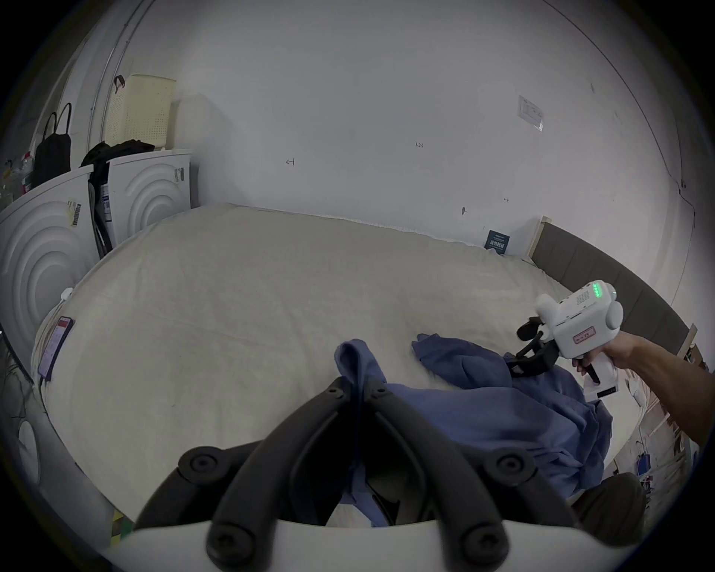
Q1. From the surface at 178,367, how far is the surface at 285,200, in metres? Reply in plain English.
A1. Straight line: 1.042 m.

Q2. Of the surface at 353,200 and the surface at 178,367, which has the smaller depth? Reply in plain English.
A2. The closer one is the surface at 178,367.

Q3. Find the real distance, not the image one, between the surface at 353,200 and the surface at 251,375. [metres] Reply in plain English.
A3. ~1.015 m

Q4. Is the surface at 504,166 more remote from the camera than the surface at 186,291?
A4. yes

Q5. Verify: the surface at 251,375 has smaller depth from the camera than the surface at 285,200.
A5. yes

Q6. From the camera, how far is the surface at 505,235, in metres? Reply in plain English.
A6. It's 1.138 m away.

